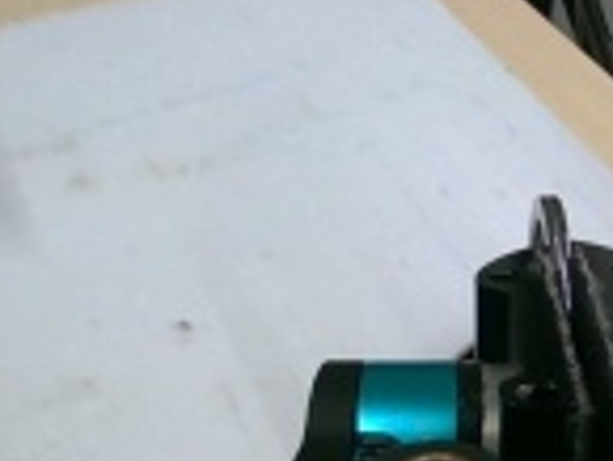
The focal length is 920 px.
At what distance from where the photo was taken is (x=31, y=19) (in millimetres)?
655

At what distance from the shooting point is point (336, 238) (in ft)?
1.57

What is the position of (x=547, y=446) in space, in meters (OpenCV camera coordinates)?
(0.022, 0.019, 0.079)

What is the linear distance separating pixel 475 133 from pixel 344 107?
0.266 ft

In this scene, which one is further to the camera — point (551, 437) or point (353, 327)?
point (353, 327)

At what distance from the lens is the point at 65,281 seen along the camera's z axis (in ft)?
1.56

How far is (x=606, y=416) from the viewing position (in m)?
0.08

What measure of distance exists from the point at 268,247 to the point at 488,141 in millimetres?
145

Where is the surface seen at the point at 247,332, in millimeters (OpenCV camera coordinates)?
(-26, 48, 440)

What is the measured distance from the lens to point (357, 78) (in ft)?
1.90

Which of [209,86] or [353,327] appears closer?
[353,327]

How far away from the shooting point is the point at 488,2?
667mm

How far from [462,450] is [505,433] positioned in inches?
0.41

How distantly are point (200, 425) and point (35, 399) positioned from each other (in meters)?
0.07

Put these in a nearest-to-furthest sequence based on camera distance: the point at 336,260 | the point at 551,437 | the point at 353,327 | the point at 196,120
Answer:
the point at 551,437, the point at 353,327, the point at 336,260, the point at 196,120

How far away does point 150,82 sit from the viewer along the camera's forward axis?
1.944 ft

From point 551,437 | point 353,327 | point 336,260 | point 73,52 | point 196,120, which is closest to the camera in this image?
point 551,437

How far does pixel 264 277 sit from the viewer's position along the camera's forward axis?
46.4cm

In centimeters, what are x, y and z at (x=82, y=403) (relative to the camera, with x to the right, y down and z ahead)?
(-9.5, 7.6, 41.8)

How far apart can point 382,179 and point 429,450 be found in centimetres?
44.1

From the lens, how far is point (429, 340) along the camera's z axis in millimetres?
424

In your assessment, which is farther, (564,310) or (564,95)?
(564,95)

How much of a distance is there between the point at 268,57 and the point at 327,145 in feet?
0.33
